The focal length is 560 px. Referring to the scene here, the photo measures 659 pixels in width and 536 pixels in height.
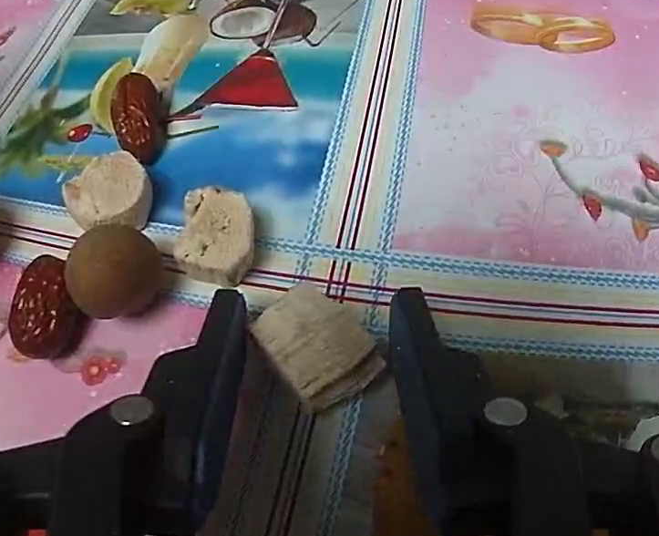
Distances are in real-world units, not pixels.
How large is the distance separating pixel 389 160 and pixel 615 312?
7.4 centimetres

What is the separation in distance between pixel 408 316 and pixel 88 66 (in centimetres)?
16.0

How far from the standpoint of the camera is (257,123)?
166 mm

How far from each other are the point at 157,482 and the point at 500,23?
0.177m

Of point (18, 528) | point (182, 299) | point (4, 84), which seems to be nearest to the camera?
point (18, 528)

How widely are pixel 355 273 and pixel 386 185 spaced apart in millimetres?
28

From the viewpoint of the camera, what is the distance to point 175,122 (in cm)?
17.0

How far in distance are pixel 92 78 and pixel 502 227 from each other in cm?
15.3

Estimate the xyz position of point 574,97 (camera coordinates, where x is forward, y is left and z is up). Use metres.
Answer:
(0.158, -0.077, 0.051)

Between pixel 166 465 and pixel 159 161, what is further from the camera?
pixel 159 161

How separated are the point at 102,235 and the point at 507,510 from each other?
0.336ft

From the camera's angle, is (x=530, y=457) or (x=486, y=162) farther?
(x=486, y=162)

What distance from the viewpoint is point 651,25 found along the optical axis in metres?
0.171

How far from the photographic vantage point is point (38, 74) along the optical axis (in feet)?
0.635

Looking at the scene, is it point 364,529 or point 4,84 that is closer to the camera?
point 364,529

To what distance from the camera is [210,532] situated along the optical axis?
11.1cm

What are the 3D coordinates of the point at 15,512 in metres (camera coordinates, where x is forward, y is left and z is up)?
(0.067, 0.044, -0.038)

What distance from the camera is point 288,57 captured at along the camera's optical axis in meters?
0.178

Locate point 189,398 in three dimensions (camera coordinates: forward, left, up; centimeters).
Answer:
(8.5, 2.2, -2.1)

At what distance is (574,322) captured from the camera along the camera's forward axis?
12.5 cm

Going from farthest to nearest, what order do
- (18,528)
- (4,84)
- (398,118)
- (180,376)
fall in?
(4,84) > (398,118) > (180,376) > (18,528)

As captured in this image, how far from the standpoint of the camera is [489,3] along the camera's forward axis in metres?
0.183

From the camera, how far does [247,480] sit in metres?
0.116
